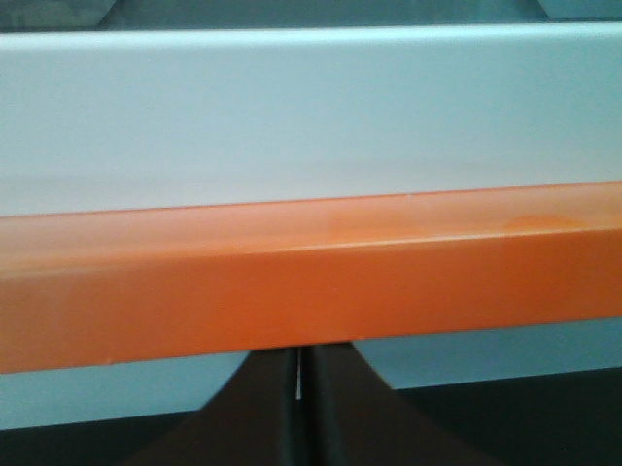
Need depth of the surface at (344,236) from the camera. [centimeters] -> 9.0
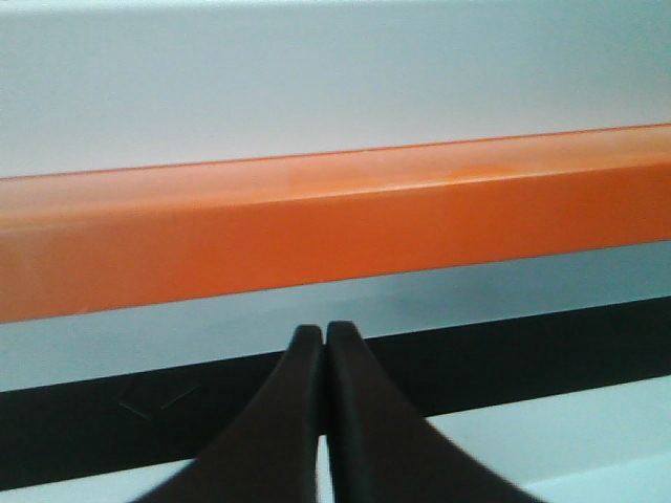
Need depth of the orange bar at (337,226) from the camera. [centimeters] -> 12.0
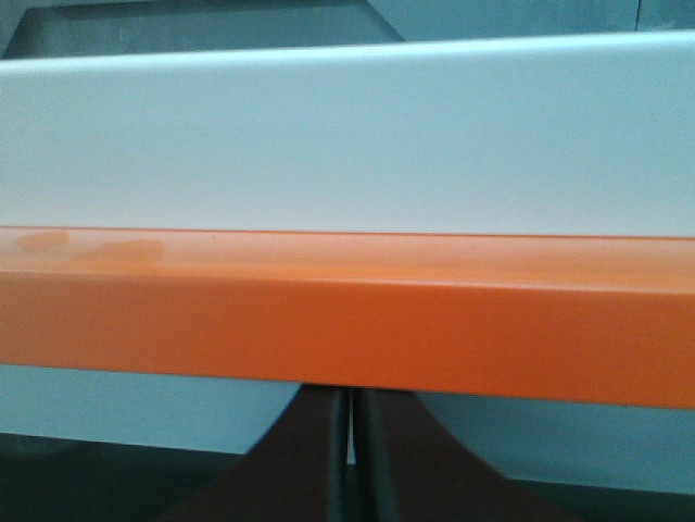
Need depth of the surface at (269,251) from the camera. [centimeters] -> 10.5
